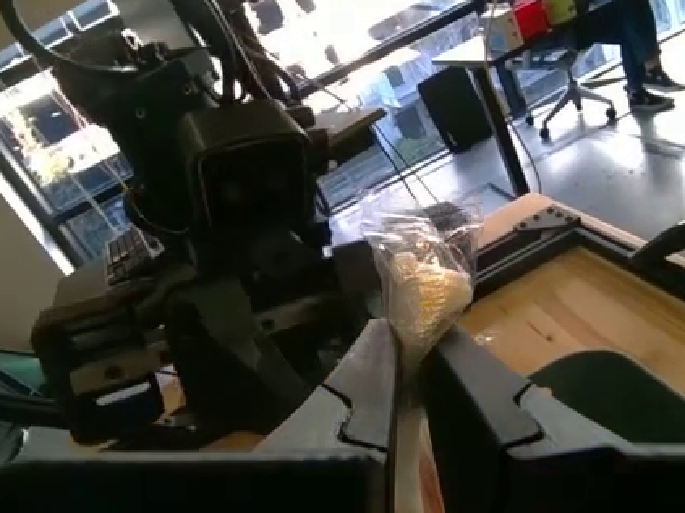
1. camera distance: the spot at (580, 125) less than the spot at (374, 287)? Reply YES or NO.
NO
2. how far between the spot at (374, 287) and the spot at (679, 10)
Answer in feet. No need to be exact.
14
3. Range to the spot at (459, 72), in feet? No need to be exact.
11
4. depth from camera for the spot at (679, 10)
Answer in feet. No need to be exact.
11
